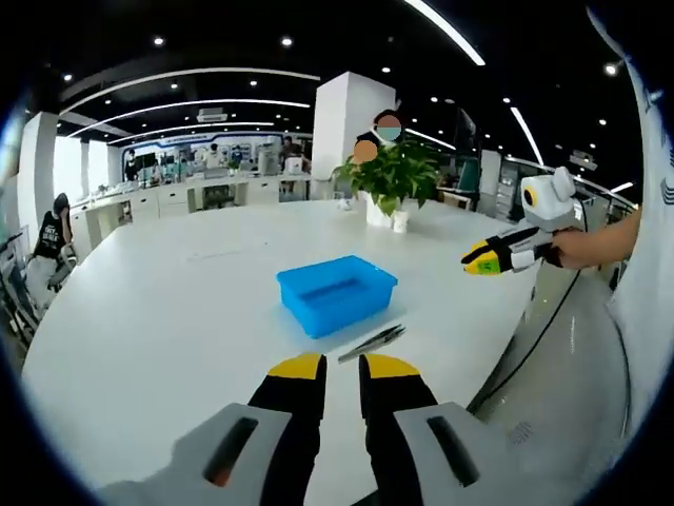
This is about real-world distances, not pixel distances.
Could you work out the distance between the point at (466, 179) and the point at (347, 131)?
About 217.5 cm
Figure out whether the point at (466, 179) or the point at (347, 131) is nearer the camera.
The point at (466, 179)
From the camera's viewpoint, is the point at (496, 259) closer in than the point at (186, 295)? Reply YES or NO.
YES
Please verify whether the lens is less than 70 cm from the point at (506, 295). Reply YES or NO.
YES
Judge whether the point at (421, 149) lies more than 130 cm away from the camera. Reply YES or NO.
NO
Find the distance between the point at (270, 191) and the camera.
About 276.4 cm
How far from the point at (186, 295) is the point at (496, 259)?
About 50.0 cm
